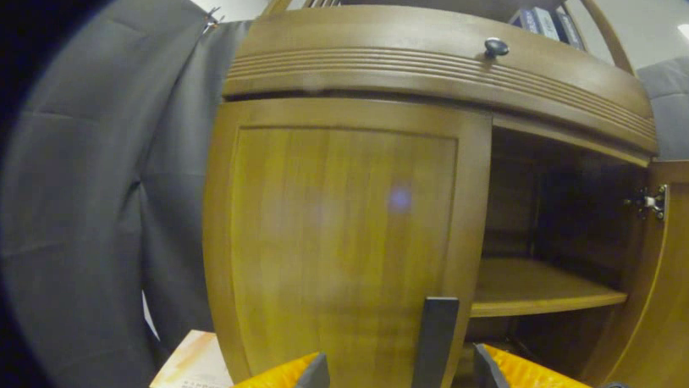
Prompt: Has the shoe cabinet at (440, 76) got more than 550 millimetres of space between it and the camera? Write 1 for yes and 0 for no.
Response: 0

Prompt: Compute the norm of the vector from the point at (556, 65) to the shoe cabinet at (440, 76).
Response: The direct distance between the point at (556, 65) and the shoe cabinet at (440, 76) works out to 163 millimetres.

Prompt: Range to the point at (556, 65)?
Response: The point at (556, 65) is at a depth of 219 millimetres.

